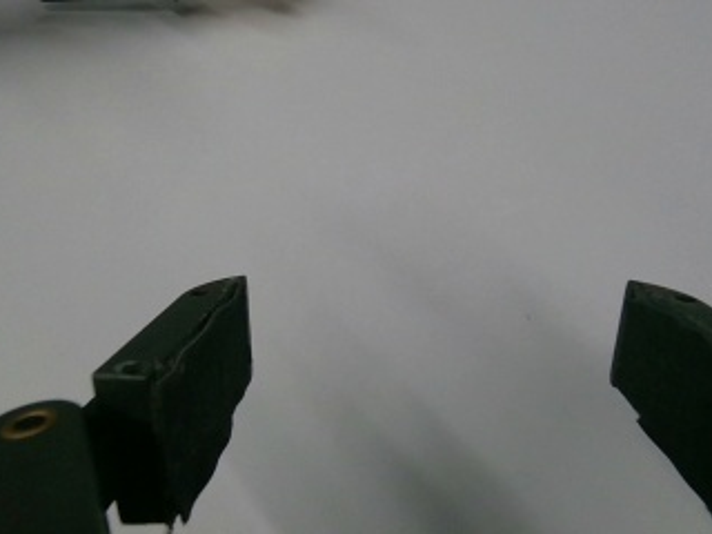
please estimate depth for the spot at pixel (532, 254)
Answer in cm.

About 18.0 centimetres.

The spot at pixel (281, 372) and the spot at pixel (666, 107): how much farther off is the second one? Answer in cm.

About 5.3 centimetres.

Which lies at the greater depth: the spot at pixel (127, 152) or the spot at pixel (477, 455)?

The spot at pixel (127, 152).

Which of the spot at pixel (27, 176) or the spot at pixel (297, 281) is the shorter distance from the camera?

The spot at pixel (297, 281).

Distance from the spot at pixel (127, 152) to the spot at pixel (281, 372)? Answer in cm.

About 14.4 centimetres.

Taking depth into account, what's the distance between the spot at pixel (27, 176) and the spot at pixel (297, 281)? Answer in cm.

About 15.0 centimetres.

